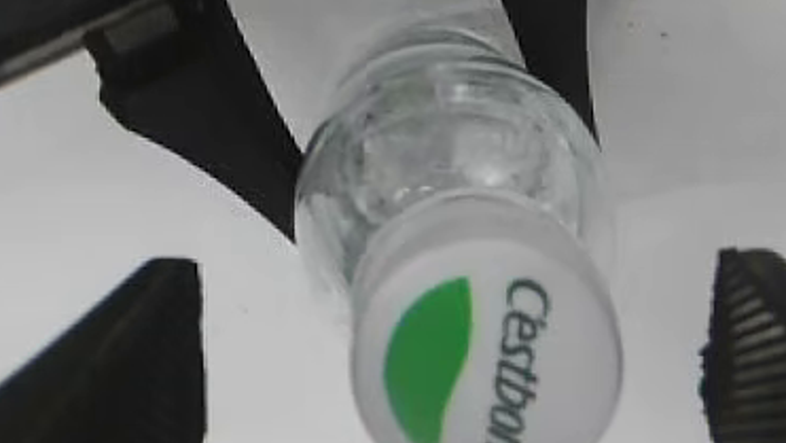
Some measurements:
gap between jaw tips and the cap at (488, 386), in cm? 0.8 cm
